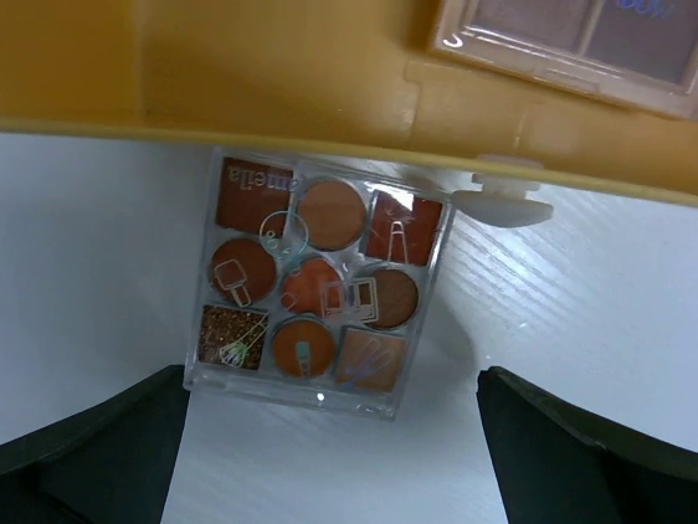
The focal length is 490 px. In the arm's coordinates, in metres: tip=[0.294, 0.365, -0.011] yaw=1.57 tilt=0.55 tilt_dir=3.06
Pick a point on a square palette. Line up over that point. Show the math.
Square palette: at (313, 286)
Spot straight below the gripper: (332, 375)
Offset right in the image ≈ -0.005 m
Offset up in the image ≈ 0.029 m
Image right, in the arm's axes = (cos(yaw), sin(yaw)) = (cos(1.57), sin(1.57)) = (0.001, 1.000)
Image up, in the arm's axes = (-sin(yaw), cos(yaw)) = (-1.000, 0.001)
Move = offset right × image right + offset up × image up = -0.005 × (0.001, 1.000) + 0.029 × (-1.000, 0.001) = (-0.029, -0.005) m
New position = tip + move = (0.294, 0.365) + (-0.029, -0.005) = (0.265, 0.360) m
Length of the move = √((-0.029)² + (-0.005)²) = 0.029 m
Lined up already (within 0.02 m)? 0.029 ≥ 0.02, so no
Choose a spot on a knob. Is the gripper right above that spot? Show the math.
Knob: at (501, 199)
Spot straight below the gripper: (332, 375)
Offset right in the image ≈ 0.048 m
Offset up in the image ≈ 0.052 m
Image right, in the arm's axes = (cos(yaw), sin(yaw)) = (cos(1.57), sin(1.57)) = (0.001, 1.000)
Image up, in the arm's axes = (-sin(yaw), cos(yaw)) = (-1.000, 0.001)
Move = offset right × image right + offset up × image up = 0.048 × (0.001, 1.000) + 0.052 × (-1.000, 0.001) = (-0.052, 0.048) m
New position = tip + move = (0.294, 0.365) + (-0.052, 0.048) = (0.242, 0.413) m
Length of the move = √((-0.052)² + 0.048²) = 0.071 m
Lined up (within 0.02 m)? 0.071 ≥ 0.02, so no
